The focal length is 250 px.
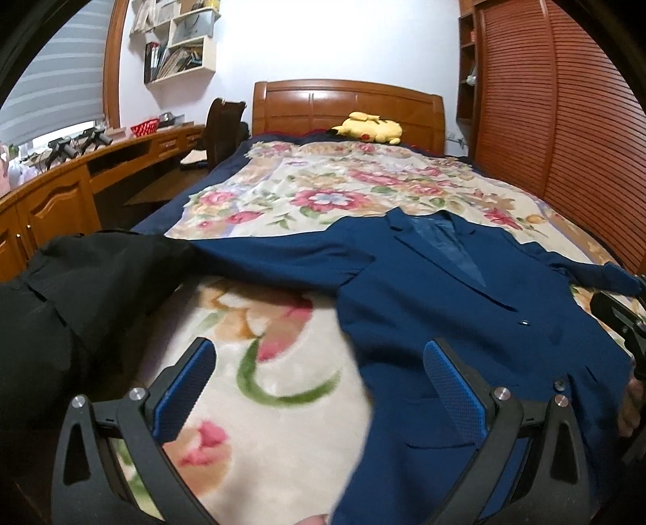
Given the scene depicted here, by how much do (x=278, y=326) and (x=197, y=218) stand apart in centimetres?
40.0

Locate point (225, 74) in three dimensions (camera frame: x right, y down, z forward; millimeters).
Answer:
(-751, -1509, 1389)

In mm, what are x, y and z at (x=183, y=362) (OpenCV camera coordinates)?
(-54, 37, 82)

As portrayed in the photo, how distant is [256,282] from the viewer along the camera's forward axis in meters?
0.31

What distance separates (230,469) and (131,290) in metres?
0.17

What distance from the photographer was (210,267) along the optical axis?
0.32 meters

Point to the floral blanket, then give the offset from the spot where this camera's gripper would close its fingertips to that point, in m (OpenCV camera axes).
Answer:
[282, 404], offset (-0.034, 0.086, 0.066)

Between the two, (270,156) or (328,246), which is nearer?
(328,246)

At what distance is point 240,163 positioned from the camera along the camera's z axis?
1054mm

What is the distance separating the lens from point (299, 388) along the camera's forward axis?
0.21 meters

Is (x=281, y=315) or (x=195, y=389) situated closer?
(x=195, y=389)

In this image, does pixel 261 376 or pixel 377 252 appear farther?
pixel 377 252

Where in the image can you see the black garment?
(80,290)

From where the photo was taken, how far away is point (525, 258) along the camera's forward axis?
0.38m

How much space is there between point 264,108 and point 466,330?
186.4 centimetres

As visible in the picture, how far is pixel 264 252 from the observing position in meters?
0.35

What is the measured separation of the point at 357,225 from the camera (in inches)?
17.50

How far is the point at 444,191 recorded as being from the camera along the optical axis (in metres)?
0.80

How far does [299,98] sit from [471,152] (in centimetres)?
129.7
